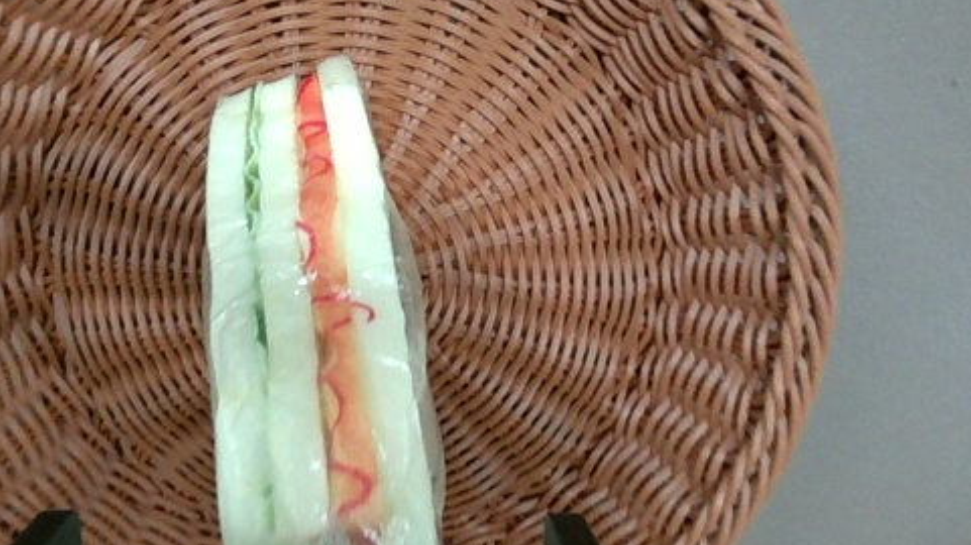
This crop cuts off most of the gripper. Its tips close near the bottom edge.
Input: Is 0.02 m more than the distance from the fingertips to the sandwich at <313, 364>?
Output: no
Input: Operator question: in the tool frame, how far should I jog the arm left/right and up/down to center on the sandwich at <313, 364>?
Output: left: 0.003 m; up: 0.027 m
